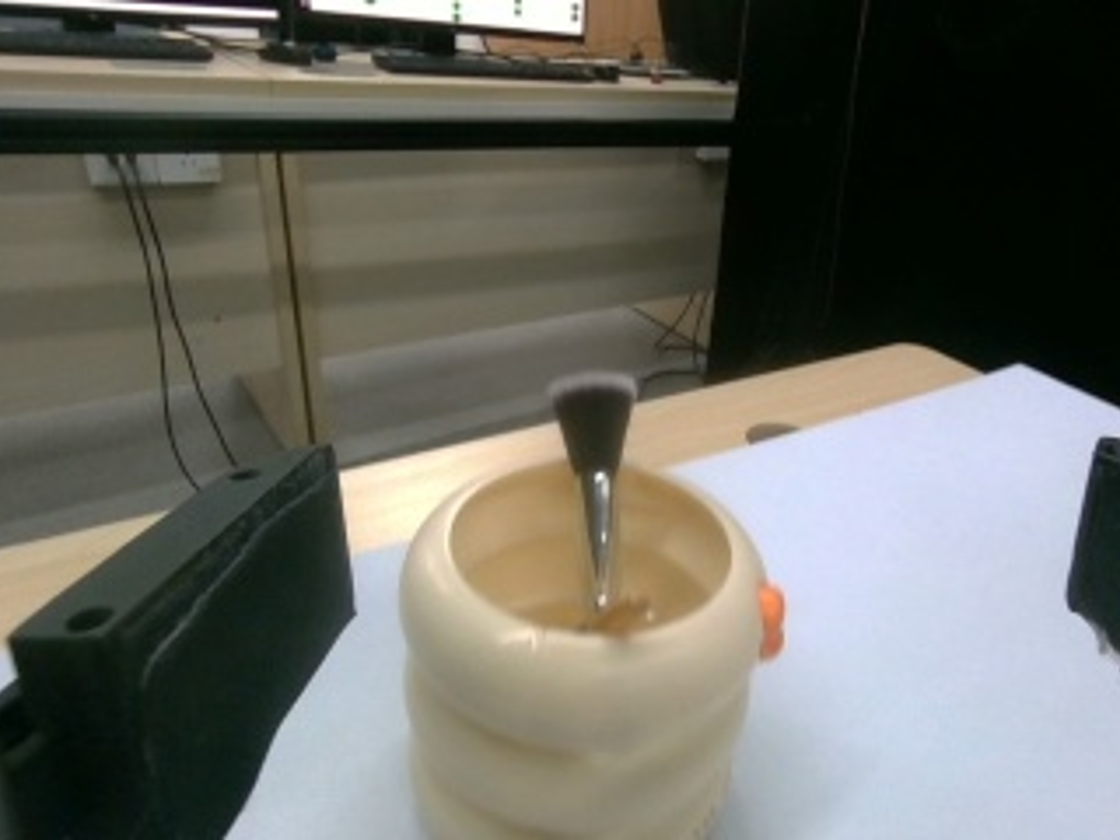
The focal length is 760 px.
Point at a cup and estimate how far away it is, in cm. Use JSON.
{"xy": [575, 722], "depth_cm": 17.7}
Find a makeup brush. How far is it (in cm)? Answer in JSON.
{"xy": [593, 393], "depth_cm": 22.7}
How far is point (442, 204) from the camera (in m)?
1.46
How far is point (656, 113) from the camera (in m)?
1.31
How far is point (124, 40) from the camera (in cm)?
127.2
